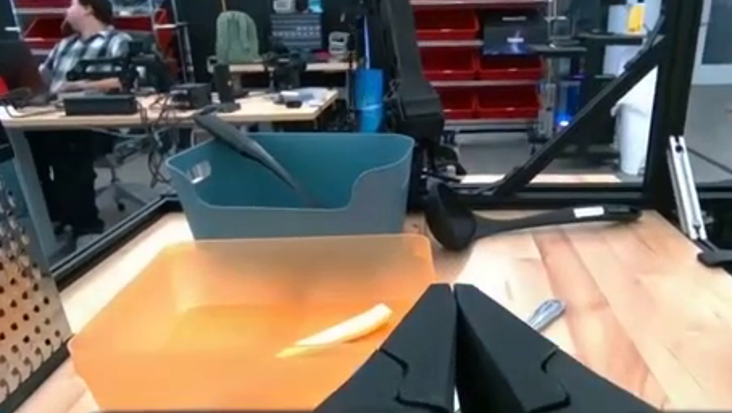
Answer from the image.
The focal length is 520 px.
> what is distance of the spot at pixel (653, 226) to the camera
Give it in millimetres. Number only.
667
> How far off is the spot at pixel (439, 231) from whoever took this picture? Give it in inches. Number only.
24.6
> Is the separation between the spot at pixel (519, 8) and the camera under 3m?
No
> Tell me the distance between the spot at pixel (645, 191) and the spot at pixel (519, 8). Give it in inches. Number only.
134.2
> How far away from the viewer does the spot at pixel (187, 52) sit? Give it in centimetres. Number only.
390.5
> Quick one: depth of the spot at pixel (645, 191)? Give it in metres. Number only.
0.719
